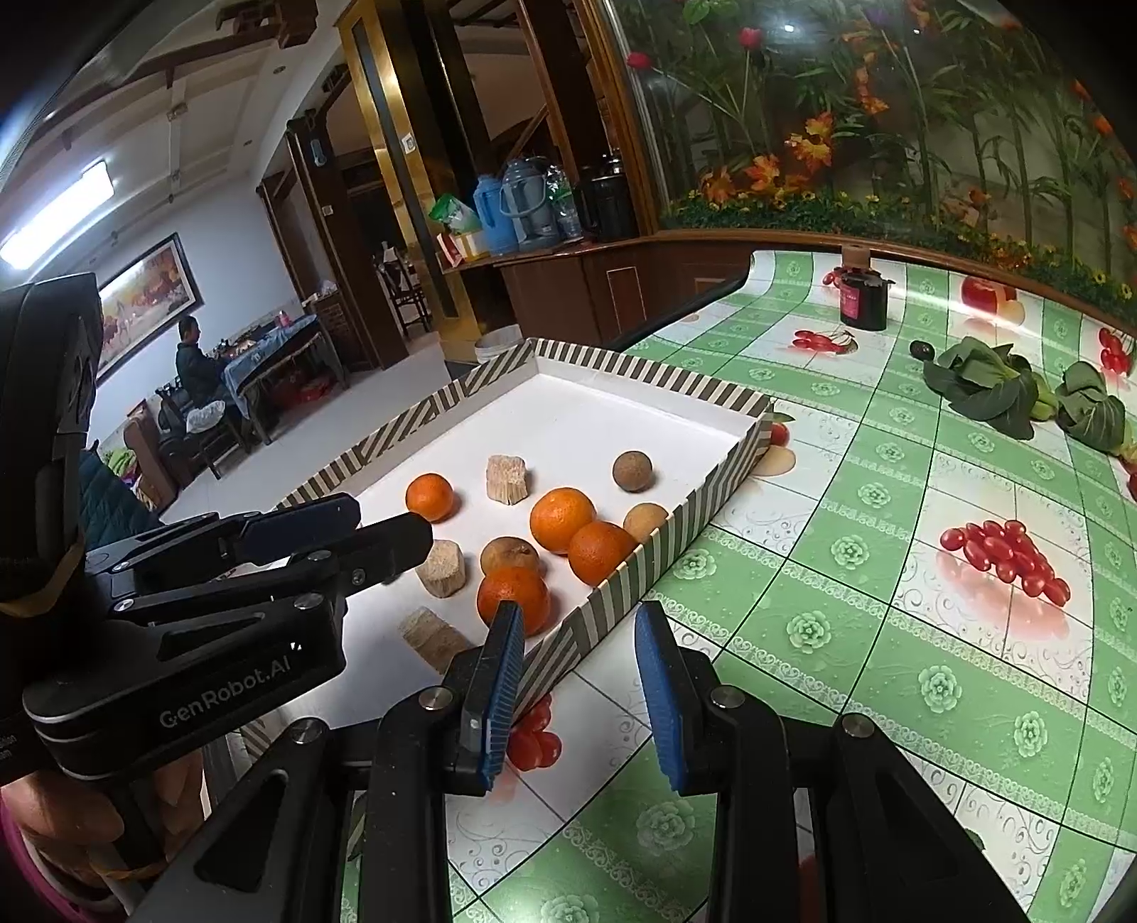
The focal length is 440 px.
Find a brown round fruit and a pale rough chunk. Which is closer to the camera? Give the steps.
Brown round fruit: pixel (503, 552), depth: about 20.6 cm
Pale rough chunk: pixel (507, 488), depth: about 26.1 cm
Comparison: 20.6 < 26.1
Answer: brown round fruit
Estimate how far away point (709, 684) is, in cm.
8.4
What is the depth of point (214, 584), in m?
0.082
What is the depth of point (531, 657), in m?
0.153
